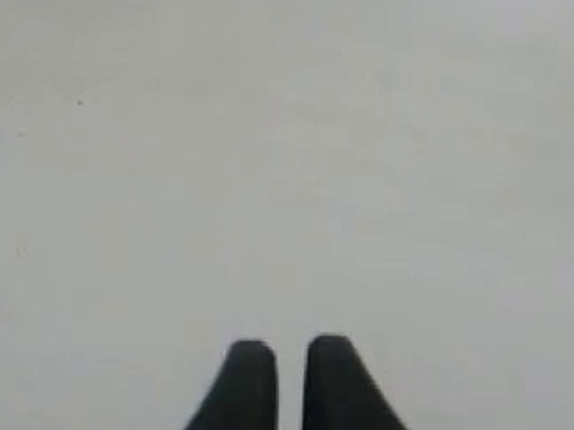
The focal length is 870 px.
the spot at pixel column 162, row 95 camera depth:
13.6 inches.
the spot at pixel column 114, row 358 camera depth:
13.1 inches.
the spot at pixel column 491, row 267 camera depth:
12.7 inches.
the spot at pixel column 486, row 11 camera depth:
13.3 inches.
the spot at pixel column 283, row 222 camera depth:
13.1 inches.
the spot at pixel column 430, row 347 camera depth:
12.6 inches.
